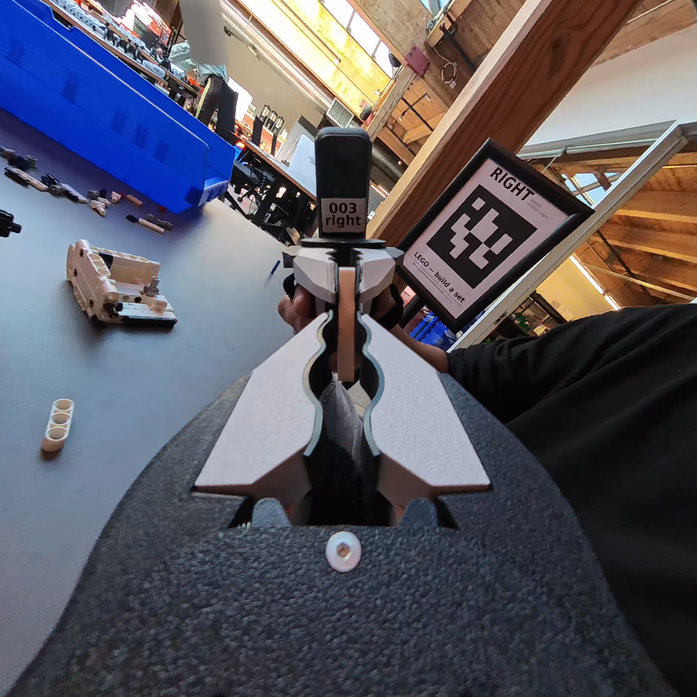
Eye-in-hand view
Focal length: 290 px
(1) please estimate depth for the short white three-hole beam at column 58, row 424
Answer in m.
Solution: I'd estimate 0.130 m.
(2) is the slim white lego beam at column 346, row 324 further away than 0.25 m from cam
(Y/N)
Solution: N.
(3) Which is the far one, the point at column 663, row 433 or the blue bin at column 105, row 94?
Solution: The blue bin at column 105, row 94 is farther.
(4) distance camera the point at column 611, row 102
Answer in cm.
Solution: 234.4 cm from the camera.
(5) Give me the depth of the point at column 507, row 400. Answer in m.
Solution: The point at column 507, row 400 sits about 0.399 m away.
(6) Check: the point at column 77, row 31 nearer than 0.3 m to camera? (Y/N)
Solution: N.
